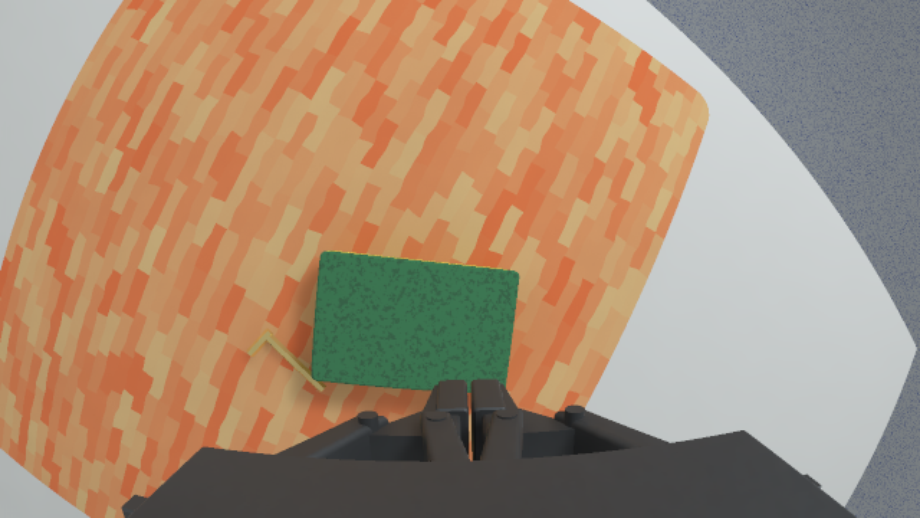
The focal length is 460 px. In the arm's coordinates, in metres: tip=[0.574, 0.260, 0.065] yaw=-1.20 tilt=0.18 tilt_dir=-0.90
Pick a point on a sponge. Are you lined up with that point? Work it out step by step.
Sponge: at (410, 321)
Going straight down, the gripper lands at: (427, 338)
Offset right in the picture: about -0.008 m
Offset up in the picture: about 0.010 m
Picture right, in the arm's axes = (cos(yaw), sin(yaw)) = (cos(-1.20), sin(-1.20)) = (0.362, -0.932)
Picture up, in the arm's axes = (-sin(yaw), cos(yaw)) = (0.932, 0.362)
Move = offset right * picture right + offset up * picture up = -0.008 * (0.362, -0.932) + 0.010 * (0.932, 0.362) = (0.006, 0.011) m
Goal = tip + move = (0.574, 0.260) + (0.006, 0.011) = (0.580, 0.271) m
Length of the move = sqrt(0.006^2 + 0.011^2) = 0.013 m
Lined up (within 0.02 m)? 0.013 < 0.02, so yes
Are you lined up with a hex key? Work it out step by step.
Hex key: at (285, 354)
Going straight down, the gripper lands at: (427, 338)
Offset right in the picture: about -0.078 m
Offset up in the picture: about -0.010 m
Picture right, in the arm's axes = (cos(yaw), sin(yaw)) = (cos(-1.20), sin(-1.20)) = (0.362, -0.932)
Picture up, in the arm's axes = (-sin(yaw), cos(yaw)) = (0.932, 0.362)
Move = offset right * picture right + offset up * picture up = -0.078 * (0.362, -0.932) + (-0.010) * (0.932, 0.362) = (-0.038, 0.069) m
Goal = tip + move = (0.574, 0.260) + (-0.038, 0.069) = (0.536, 0.329) m
Length of the move = sqrt((-0.038)^2 + 0.069^2) = 0.079 m
Lined up (within 0.02 m)? 0.079 >= 0.02, so no
